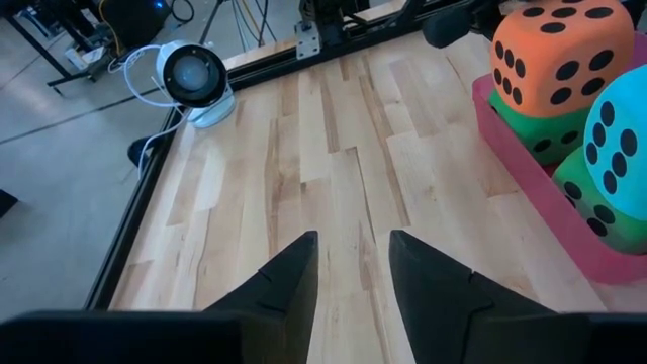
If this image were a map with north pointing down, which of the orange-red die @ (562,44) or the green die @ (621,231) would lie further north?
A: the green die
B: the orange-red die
A

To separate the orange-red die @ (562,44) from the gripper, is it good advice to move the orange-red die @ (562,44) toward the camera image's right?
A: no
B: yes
B

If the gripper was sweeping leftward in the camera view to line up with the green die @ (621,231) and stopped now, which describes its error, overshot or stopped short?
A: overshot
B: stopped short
A

